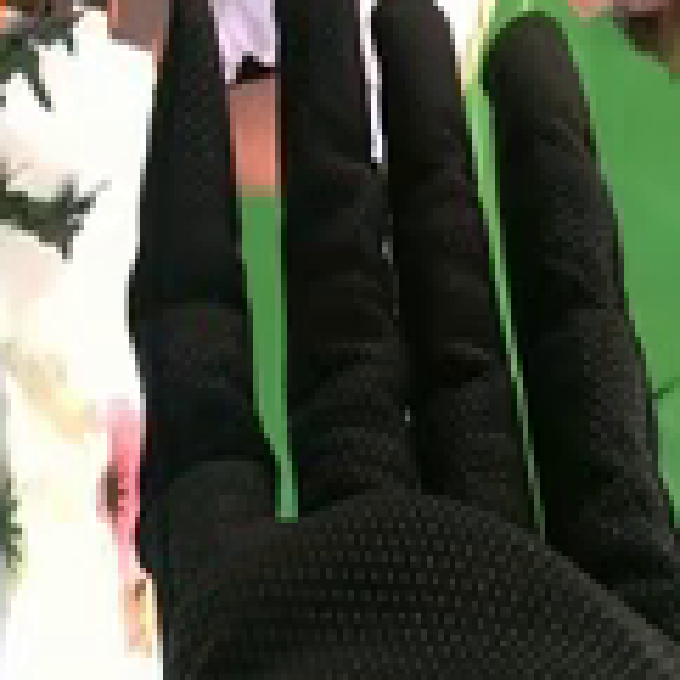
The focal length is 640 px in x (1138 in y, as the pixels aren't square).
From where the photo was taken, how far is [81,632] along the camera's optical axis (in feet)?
0.982

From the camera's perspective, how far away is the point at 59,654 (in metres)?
0.280

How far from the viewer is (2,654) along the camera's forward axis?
243 mm

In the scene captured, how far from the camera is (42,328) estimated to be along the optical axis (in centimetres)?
27.3

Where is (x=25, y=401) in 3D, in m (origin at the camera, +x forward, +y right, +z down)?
(0.257, -0.119, 0.013)

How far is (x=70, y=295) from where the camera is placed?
0.978 ft

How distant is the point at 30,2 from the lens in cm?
26.9

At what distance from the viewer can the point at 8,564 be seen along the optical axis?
0.247 m

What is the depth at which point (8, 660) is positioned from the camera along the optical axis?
0.247m

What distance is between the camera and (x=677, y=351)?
1.336 meters
